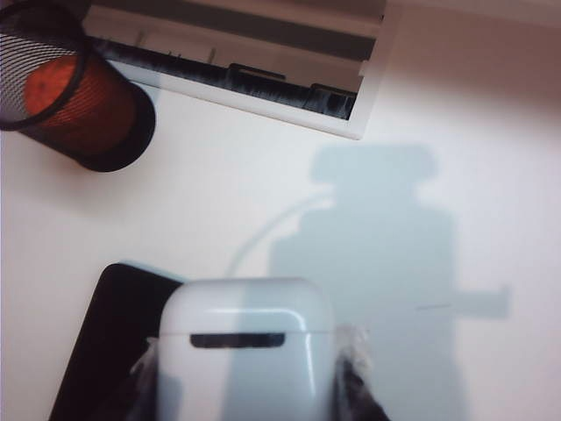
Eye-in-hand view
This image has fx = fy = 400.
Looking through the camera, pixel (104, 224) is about 33 cm away.
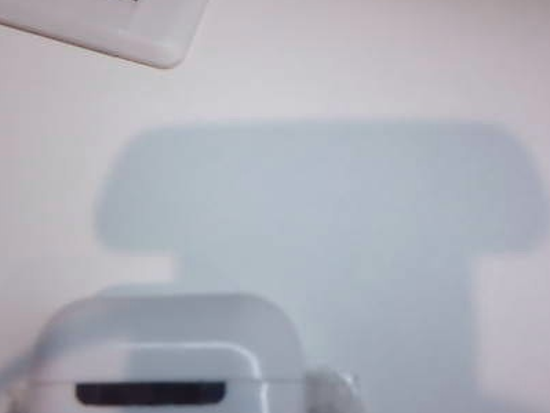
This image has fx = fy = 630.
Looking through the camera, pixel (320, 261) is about 12 cm away.
